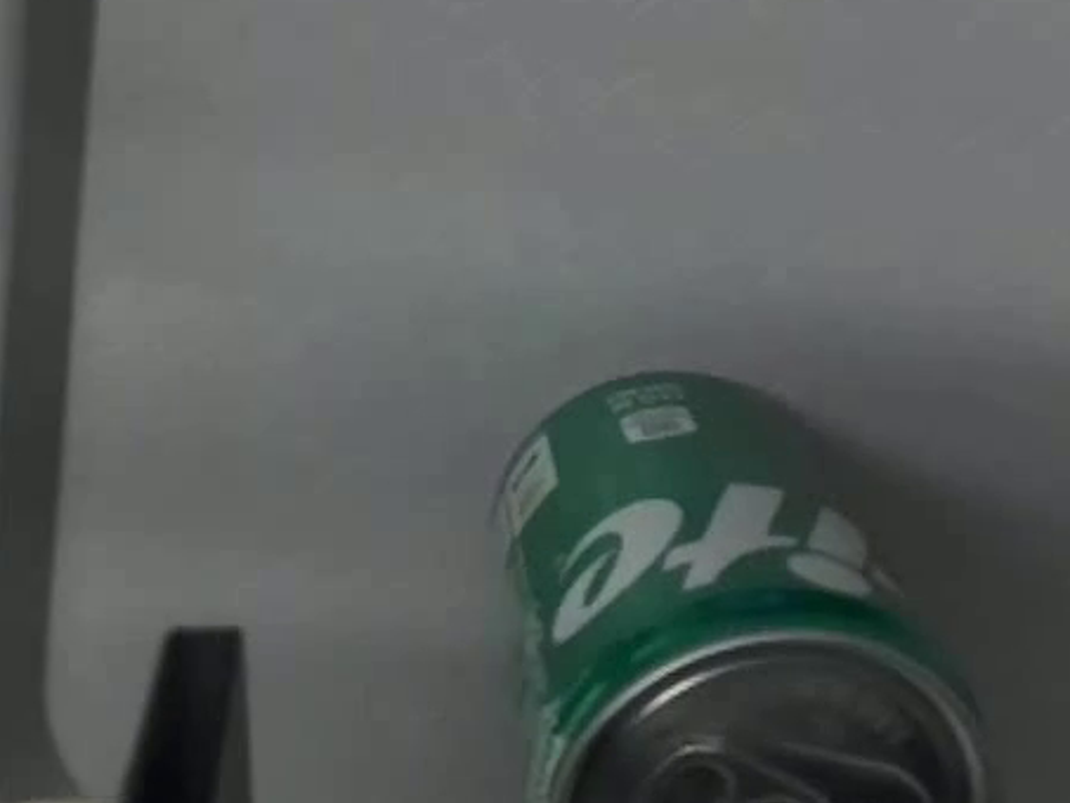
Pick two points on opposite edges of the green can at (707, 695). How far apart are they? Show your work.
Physical size ~ 5.0 cm
Edges: (528, 715), (949, 670)
Apparent size = sqrt((949 - 528)**2 + (715 - 670)**2) = 423 px
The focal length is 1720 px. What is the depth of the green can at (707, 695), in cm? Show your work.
Distance = focal length * physical size / apparent size = 1720 * 5.0 / 423 = 20.3 cm
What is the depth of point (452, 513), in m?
0.302
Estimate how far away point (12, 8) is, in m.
0.258
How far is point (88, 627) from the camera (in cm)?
31.0
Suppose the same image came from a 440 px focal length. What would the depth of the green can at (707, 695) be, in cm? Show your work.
Distance = focal length * physical size / apparent size = 440 * 5.0 / 423 = 5.2 cm
